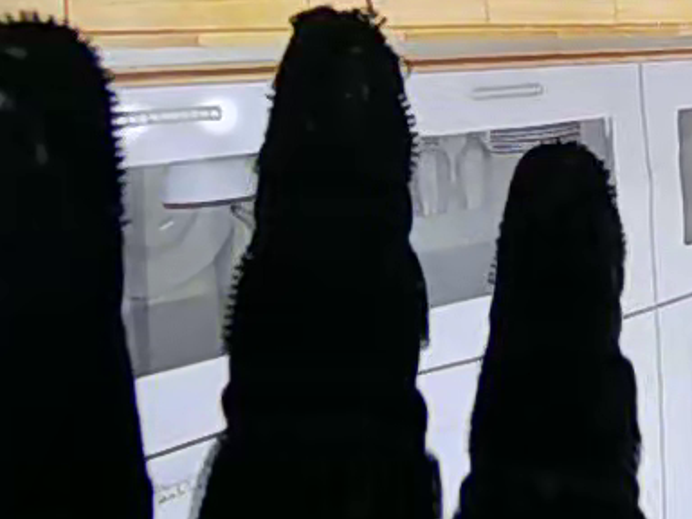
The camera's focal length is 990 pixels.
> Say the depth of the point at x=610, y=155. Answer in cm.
About 77.5 centimetres
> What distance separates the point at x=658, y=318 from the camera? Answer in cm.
About 82.8 centimetres
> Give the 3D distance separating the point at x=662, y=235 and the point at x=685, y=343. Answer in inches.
About 4.1 inches
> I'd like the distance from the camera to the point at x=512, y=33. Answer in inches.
About 27.7 inches
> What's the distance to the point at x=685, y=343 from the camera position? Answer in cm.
About 85.3 centimetres
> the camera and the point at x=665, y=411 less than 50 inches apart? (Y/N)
Y
